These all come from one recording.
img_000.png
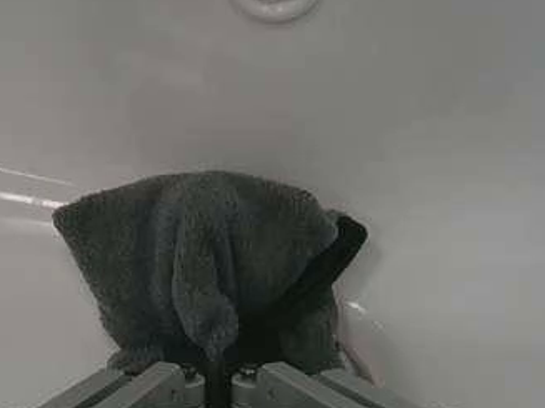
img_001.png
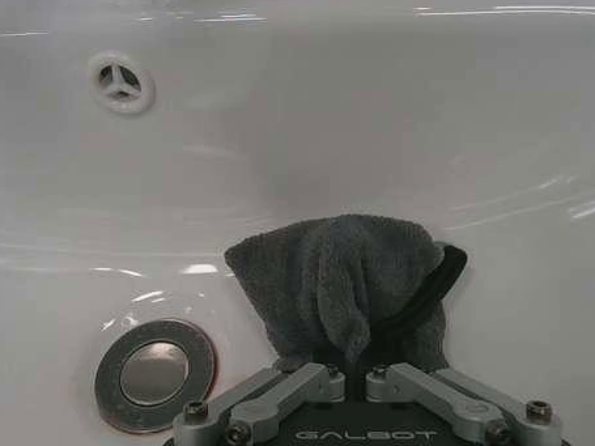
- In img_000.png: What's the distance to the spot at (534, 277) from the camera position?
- About 22.2 centimeters from the camera.
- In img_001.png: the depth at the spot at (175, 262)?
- Close to 26.8 centimeters.
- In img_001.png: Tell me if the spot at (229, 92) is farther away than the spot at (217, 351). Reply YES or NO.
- NO
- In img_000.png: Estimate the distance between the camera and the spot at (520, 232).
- It's 22.1 centimeters away.
